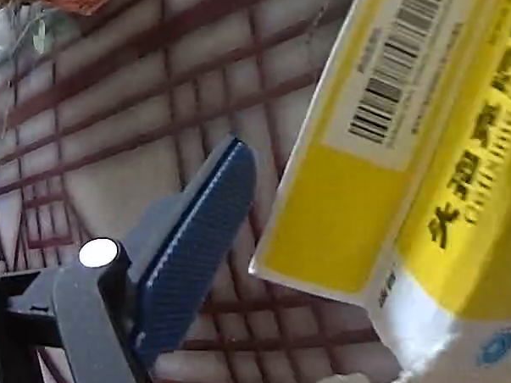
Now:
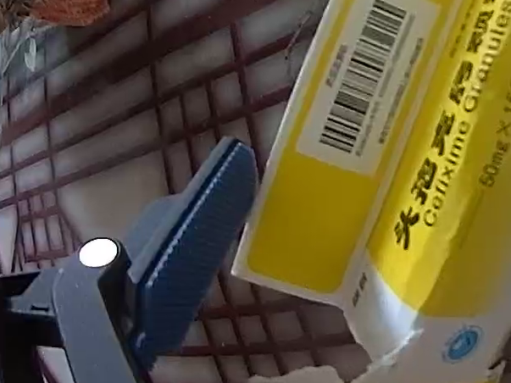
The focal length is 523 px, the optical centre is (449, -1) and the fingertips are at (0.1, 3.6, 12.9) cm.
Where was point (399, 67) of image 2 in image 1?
[435, 53]
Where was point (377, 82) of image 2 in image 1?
[411, 69]
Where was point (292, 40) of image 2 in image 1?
[313, 24]
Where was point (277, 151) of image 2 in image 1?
[303, 141]
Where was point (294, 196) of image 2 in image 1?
[318, 189]
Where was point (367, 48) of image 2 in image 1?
[401, 32]
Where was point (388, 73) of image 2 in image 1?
[423, 59]
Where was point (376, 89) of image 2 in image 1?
[410, 76]
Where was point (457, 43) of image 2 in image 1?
[498, 29]
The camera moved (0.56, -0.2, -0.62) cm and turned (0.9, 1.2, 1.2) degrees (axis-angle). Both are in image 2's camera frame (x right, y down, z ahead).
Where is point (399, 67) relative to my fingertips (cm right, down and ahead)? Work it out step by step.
Match in image 1: (435, 53)
Lens distortion: small
Without the rotation = (435, 53) rotated by (-0.9, -1.2, -1.2) degrees = (425, 62)
Shift in x = 425 − 399 = 26 px
Pixels from centre = 425 − 449 = -24 px
Depth = (focal length × move right − pixels from centre × move ahead) / shift = (523 × 0.56 − (-24) × (-0.62)) / 26 = (292.88 − 14.88) / 26 = 278 / 26 = 10.7 cm
Right of the camera = (x − centre x) × depth / focal length = (399 − 449) × 10.7 / 523 = -1.0 cm
Down from the camera = (y − centre y) × depth / focal length = (67 − (-1)) × 10.7 / 523 = 1.4 cm
Offset = (right, down, depth) − fingertips = (-1.0, 1.4, 10.7) − (0.1, 3.6, 12.9) = (-1.1, -2.2, -2.2) cm
Between the fingers? no
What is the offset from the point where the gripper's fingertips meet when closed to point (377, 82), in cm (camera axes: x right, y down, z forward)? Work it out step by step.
Match in image 1: (411, 69)
Lens distortion: small
Without the rotation = (411, 69) rotated by (-0.9, -1.2, -1.2) degrees = (401, 78)
Shift in x = 401 − 377 = 24 px
Pixels from centre = 401 − 449 = -48 px
Depth = (focal length × move right − pixels from centre × move ahead) / shift = (523 × 0.56 − (-48) × (-0.62)) / 24 = (292.88 − 29.76) / 24 = 263.12 / 24 = 11.0 cm
Right of the camera = (x − centre x) × depth / focal length = (377 − 449) × 11.0 / 523 = -1.5 cm
Down from the camera = (y − centre y) × depth / focal length = (82 − (-1)) × 11.0 / 523 = 1.7 cm
Offset = (right, down, depth) − fingertips = (-1.5, 1.7, 11.0) − (0.1, 3.6, 12.9) = (-1.6, -1.9, -1.9) cm
Between the fingers? no
